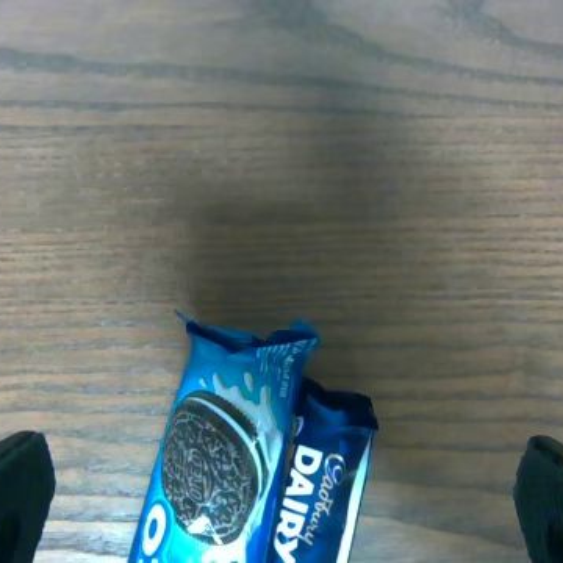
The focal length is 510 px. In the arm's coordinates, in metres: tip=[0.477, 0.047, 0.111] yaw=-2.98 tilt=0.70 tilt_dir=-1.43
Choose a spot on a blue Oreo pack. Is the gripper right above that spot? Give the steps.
Blue Oreo pack: at (211, 498)
Spot straight below the gripper: (272, 436)
Offset right in the picture ≈ -0.019 m
Offset up in the picture ≈ -0.019 m
Picture right, in the arm's axes = (cos(yaw), sin(yaw)) = (cos(-2.98), sin(-2.98)) = (-0.987, -0.161)
Picture up, in the arm's axes = (-sin(yaw), cos(yaw)) = (0.161, -0.987)
Move = offset right · picture right + offset up · picture up = -0.019 · (-0.987, -0.161) + (-0.019) · (0.161, -0.987) = (0.016, 0.022) m
Goal = tip + move = (0.477, 0.047) + (0.016, 0.022) = (0.493, 0.069) m
Length of the move = √(0.016² + 0.022²) = 0.027 m
Lined up (within 0.02 m)? 0.027 ≥ 0.02, so no
